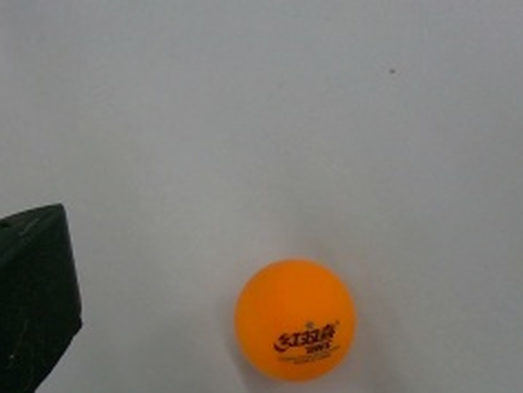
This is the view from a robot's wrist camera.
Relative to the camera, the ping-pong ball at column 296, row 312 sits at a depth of 6 inches.
